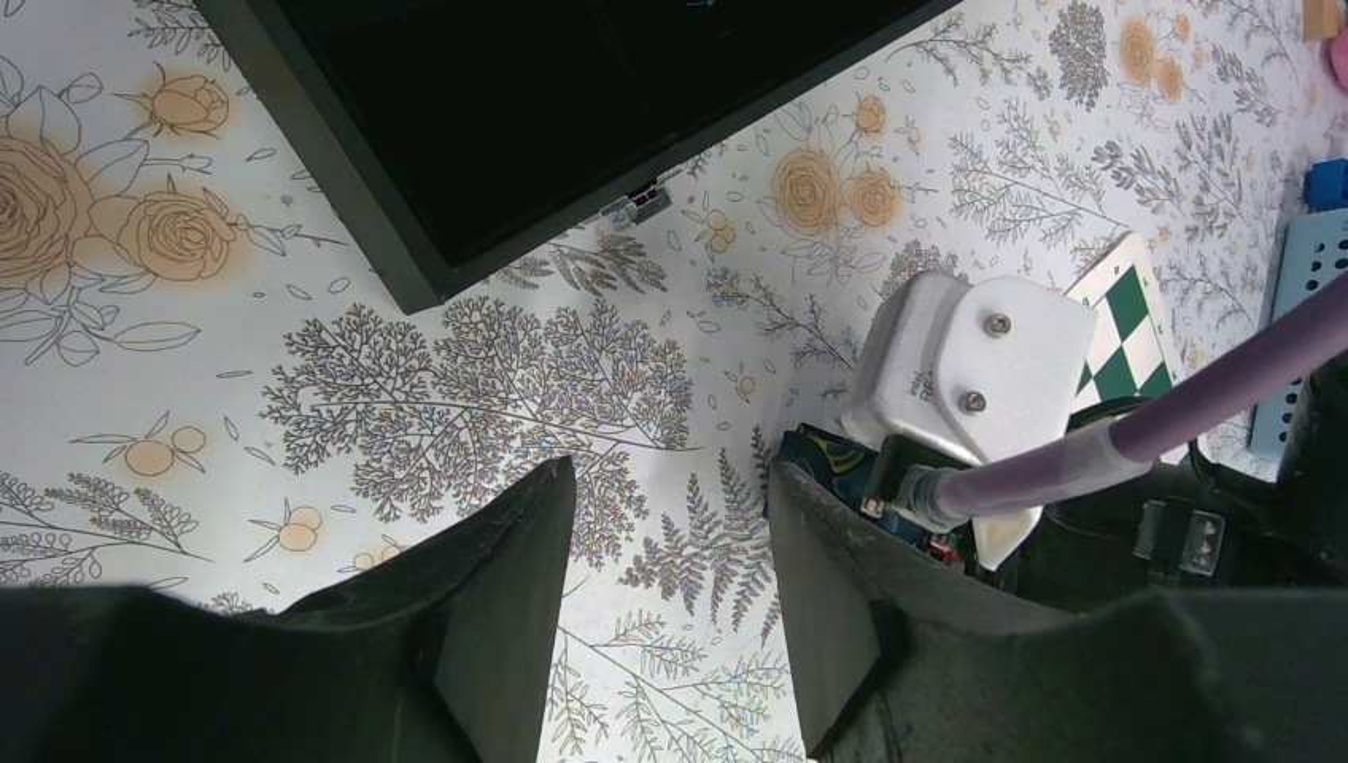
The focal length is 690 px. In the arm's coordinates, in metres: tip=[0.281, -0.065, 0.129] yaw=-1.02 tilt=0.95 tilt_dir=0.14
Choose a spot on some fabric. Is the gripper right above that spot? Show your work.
Fabric: at (259, 425)
Spot straight below the gripper: (515, 430)
Gap right in the picture ~ -0.083 m
Gap up in the picture ~ 0.005 m
Picture right, in the arm's axes = (cos(yaw), sin(yaw)) = (cos(-1.02), sin(-1.02)) = (0.523, -0.852)
Picture up, in the arm's axes = (-sin(yaw), cos(yaw)) = (0.852, 0.523)
Move = gap right * picture right + gap up * picture up = -0.083 * (0.523, -0.852) + 0.005 * (0.852, 0.523) = (-0.039, 0.073) m
New position = tip + move = (0.281, -0.065) + (-0.039, 0.073) = (0.242, 0.008) m
Length of the move = sqrt((-0.039)**2 + 0.073**2) = 0.083 m
Lined up (within 0.02 m)? 0.083 >= 0.02, so no
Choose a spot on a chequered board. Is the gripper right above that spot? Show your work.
Chequered board: at (1135, 366)
Spot straight below the gripper: (515, 430)
Gap right in the picture ~ 0.408 m
Gap up in the picture ~ 0.025 m
Picture right, in the arm's axes = (cos(yaw), sin(yaw)) = (cos(-1.02), sin(-1.02)) = (0.523, -0.852)
Picture up, in the arm's axes = (-sin(yaw), cos(yaw)) = (0.852, 0.523)
Move = gap right * picture right + gap up * picture up = 0.408 * (0.523, -0.852) + 0.025 * (0.852, 0.523) = (0.235, -0.335) m
New position = tip + move = (0.281, -0.065) + (0.235, -0.335) = (0.516, -0.400) m
Length of the move = sqrt(0.235**2 + (-0.335)**2) = 0.409 m
Lined up (within 0.02 m)? 0.409 >= 0.02, so no
